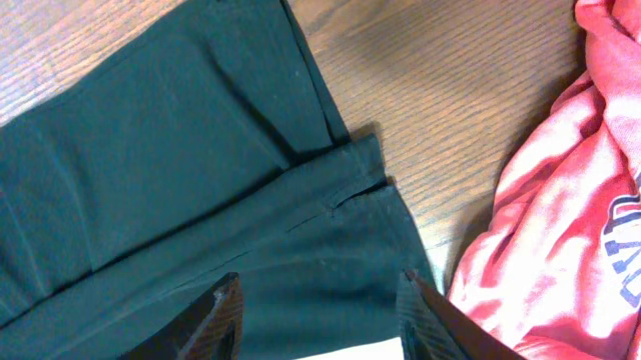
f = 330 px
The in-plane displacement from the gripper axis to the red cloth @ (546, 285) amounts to 15.0cm right and 8.1cm down.
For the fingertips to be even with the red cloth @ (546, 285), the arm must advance 9.3cm.
